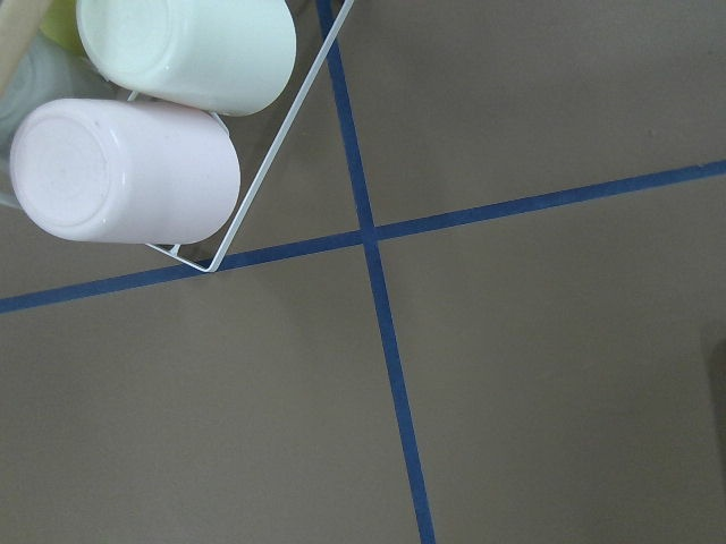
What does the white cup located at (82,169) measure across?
5.9 cm
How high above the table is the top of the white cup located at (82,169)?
16.3 cm
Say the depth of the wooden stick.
20.1 cm
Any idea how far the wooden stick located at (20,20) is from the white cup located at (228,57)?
8.0 cm
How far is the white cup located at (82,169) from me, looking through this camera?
21.0 cm
